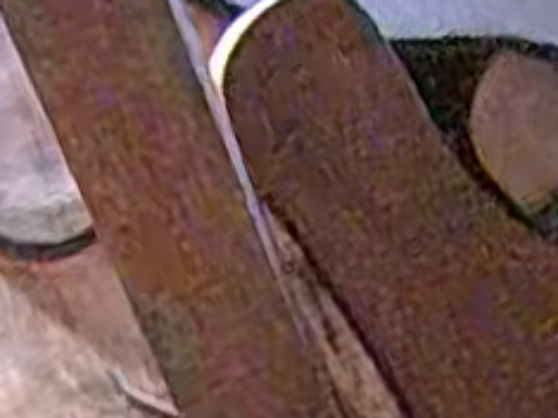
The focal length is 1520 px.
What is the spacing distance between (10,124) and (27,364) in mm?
80

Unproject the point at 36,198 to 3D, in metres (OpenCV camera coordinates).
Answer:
(-0.078, -0.004, 0.513)

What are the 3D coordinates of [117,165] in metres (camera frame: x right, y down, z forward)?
(-0.052, -0.015, 0.512)

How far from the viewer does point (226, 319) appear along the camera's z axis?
533 millimetres

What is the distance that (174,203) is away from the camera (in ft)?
1.705

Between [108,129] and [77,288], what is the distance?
0.055 metres

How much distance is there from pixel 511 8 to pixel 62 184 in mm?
188

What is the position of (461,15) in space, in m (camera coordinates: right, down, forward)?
(0.070, -0.075, 0.581)

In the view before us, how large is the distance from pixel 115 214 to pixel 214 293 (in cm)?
4.4

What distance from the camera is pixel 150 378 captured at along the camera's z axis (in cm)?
53.1

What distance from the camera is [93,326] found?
1.724 ft

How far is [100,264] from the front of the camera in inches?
20.48

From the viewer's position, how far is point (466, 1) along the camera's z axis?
582mm

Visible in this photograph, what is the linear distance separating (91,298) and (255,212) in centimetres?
6.2

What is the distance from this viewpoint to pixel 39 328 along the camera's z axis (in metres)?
0.520

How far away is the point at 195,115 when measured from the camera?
0.512 metres

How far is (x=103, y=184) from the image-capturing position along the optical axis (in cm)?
51.3
